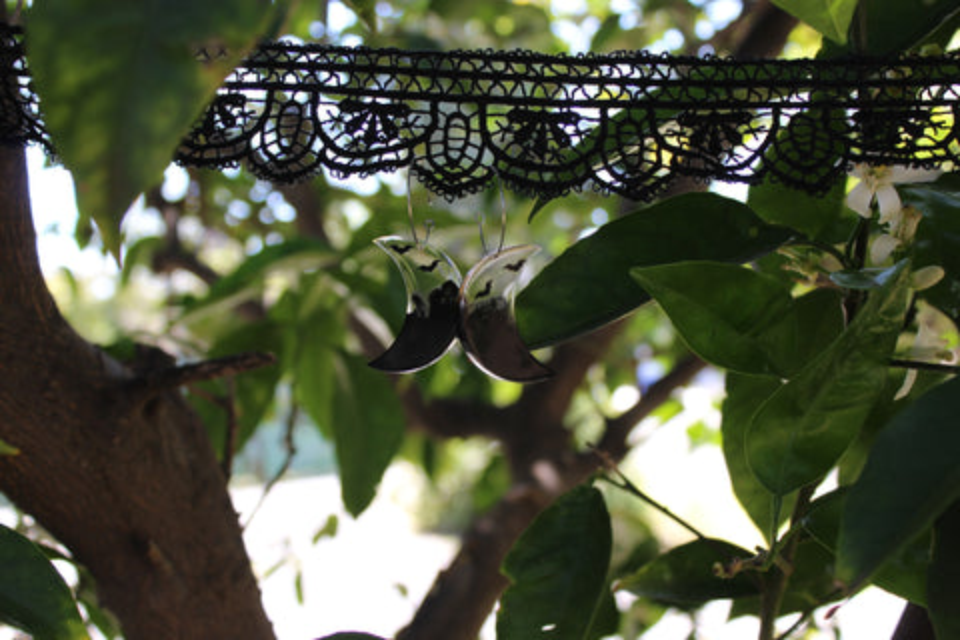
**The green leaf at <629, 247> and the thin twig at <201, 371>: which one is nearer to the camera?**
It looks like the green leaf is nearer.

**At what distance from the camera does the dark polished crescent at <497, 319> appear, in meters?**
Roughly 0.370 meters.

**Tell me how wide the thin twig at <201, 371> is. (Unit: meters)**
Approximately 0.006 meters.

**how long the thin twig at <201, 371> in real life
(Unit: meters)**
0.046 meters.

**Measure the dark polished crescent at <497, 319> to the thin twig at <201, 371>, straight line. (Unit: meters)**
The distance is about 0.112 meters.

